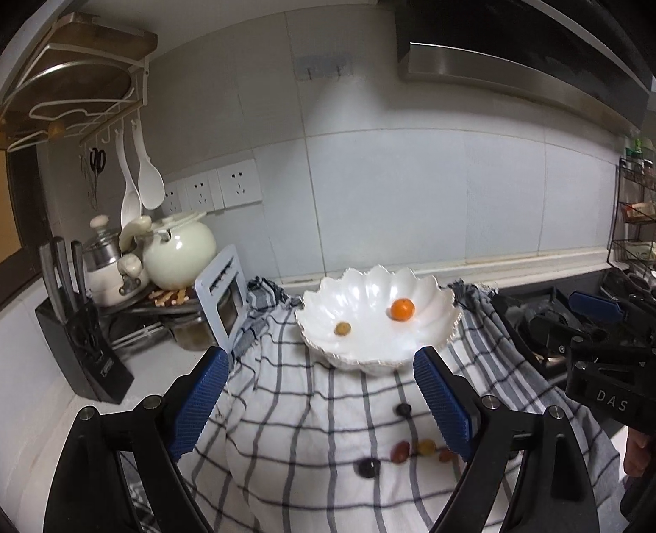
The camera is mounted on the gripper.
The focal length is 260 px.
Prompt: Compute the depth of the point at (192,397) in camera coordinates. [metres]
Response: 0.071

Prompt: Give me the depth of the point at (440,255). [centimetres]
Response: 56.7

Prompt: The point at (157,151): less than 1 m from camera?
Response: Yep

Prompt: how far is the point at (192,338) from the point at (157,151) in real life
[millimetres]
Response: 428

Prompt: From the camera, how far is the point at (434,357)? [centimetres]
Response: 9.5

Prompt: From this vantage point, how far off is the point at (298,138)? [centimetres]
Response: 46.6

